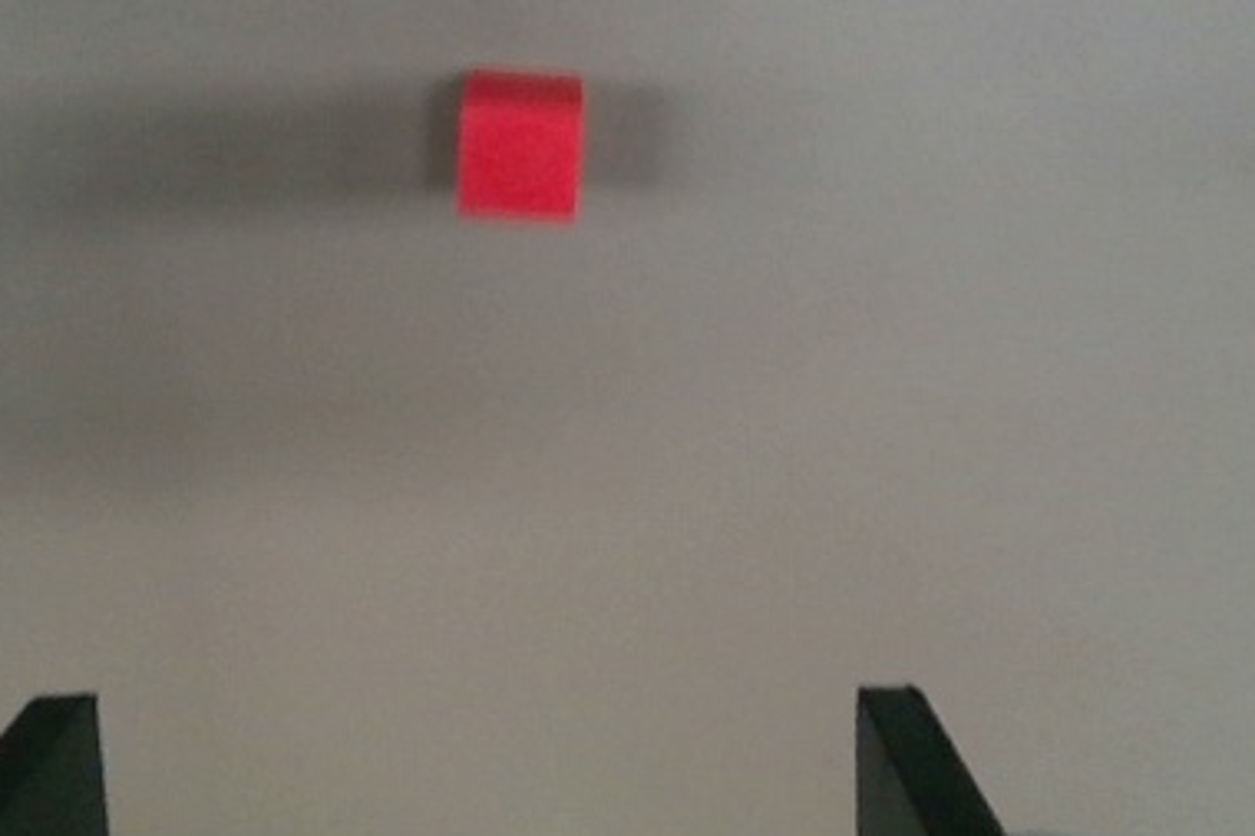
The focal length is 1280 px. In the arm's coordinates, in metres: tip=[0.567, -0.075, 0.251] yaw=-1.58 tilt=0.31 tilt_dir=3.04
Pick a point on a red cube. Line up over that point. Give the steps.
Red cube: pixel (526, 120)
Going straight down, the gripper lands at: (543, 123)
Error right in the picture ≈ -0.005 m
Error up in the picture ≈ 0.000 m
Picture right, in the arm's axes = (cos(yaw), sin(yaw)) = (cos(-1.58), sin(-1.58)) = (-0.009, -1.000)
Picture up, in the arm's axes = (-sin(yaw), cos(yaw)) = (1.000, -0.009)
Move = error right × picture right + error up × picture up = -0.005 × (-0.009, -1.000) + 0.000 × (1.000, -0.009) = (0.000, 0.005) m
Target = tip + move = (0.567, -0.075) + (0.000, 0.005) = (0.567, -0.070) m
Distance to move = √(0.000² + 0.005²) = 0.005 m
Lined up to begin with (within 0.02 m)? 0.005 < 0.02, so yes
